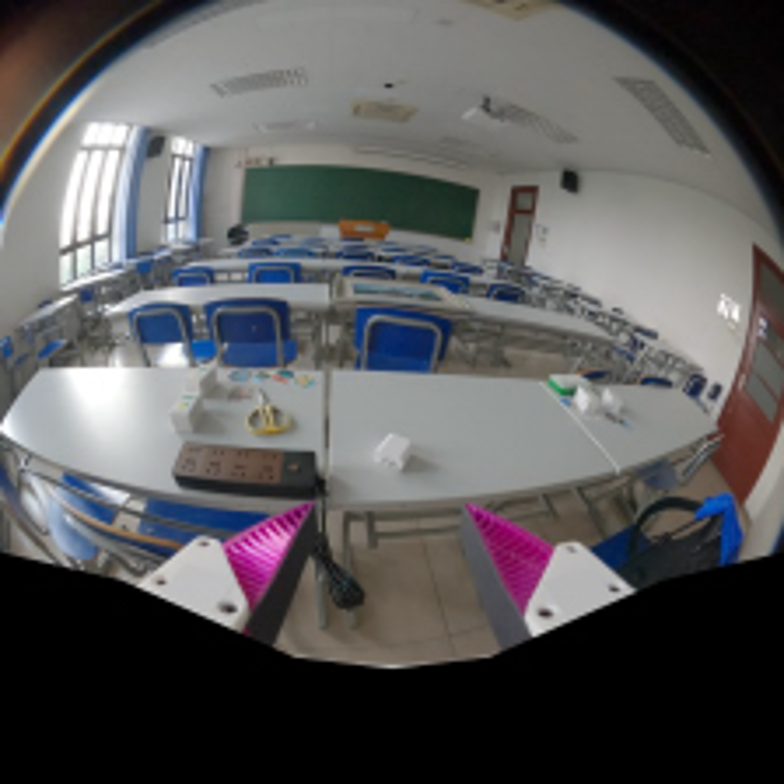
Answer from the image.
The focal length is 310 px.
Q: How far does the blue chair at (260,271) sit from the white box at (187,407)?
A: 1.742 m
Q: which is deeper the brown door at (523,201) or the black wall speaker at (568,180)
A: the brown door
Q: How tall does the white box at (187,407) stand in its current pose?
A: 0.041 m
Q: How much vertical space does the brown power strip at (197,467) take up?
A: 0.033 m
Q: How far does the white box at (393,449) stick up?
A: 0.025 m
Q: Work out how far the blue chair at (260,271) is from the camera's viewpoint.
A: 1.874 m
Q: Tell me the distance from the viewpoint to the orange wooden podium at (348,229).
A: 5.060 m
